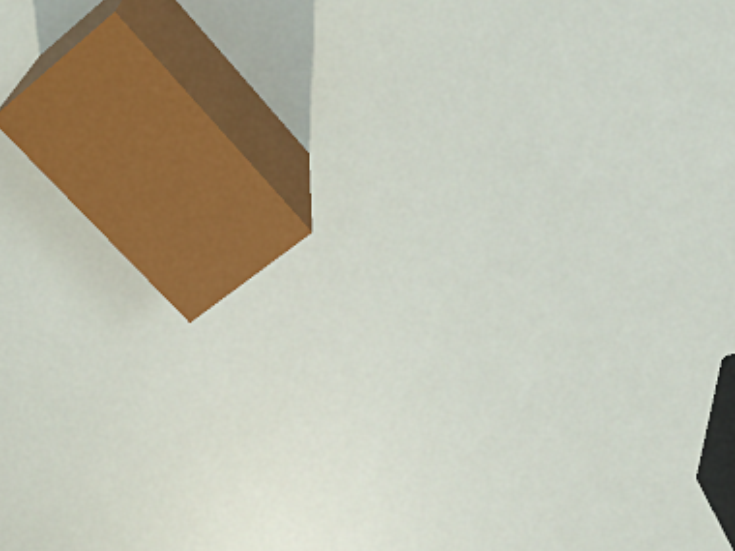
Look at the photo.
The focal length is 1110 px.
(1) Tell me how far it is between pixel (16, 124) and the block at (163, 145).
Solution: around 2.3 cm
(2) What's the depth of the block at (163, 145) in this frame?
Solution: around 17.1 cm
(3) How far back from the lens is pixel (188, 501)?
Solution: around 24.7 cm
